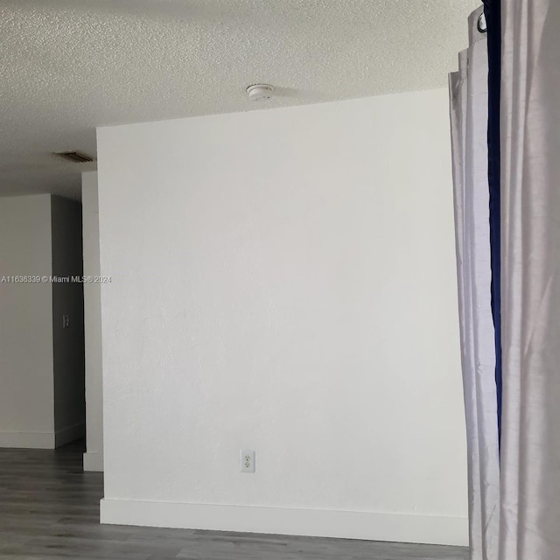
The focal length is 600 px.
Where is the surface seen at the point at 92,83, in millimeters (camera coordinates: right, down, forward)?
(-908, -951, 2900)

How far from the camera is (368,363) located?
3244 mm

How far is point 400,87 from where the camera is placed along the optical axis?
313 centimetres

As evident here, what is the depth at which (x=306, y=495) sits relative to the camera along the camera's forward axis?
10.8 ft

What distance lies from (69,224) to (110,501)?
3.33 metres

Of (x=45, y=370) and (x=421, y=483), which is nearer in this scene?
(x=421, y=483)

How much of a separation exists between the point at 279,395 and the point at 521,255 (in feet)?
8.01

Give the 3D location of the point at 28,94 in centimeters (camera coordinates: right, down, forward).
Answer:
(-127, -93, 302)

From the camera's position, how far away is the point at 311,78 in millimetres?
2936

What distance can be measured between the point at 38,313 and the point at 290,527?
3.53 meters

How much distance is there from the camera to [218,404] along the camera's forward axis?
11.3ft

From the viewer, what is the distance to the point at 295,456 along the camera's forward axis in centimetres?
332

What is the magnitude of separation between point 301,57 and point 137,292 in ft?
5.56

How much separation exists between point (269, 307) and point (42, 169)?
8.11 feet

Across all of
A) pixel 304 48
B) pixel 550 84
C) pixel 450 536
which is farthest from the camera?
pixel 450 536

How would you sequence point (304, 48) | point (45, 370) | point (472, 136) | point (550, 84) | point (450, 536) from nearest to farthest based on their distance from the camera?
1. point (550, 84)
2. point (472, 136)
3. point (304, 48)
4. point (450, 536)
5. point (45, 370)

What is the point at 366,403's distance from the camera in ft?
10.6

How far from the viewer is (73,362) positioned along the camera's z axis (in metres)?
6.08

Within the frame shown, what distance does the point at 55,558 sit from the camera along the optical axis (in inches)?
119

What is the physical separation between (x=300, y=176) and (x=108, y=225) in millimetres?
1219

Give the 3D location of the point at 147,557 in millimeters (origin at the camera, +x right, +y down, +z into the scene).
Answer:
(-664, 1392, 3004)

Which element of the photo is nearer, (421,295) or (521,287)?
(521,287)

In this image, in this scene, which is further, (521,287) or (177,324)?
(177,324)
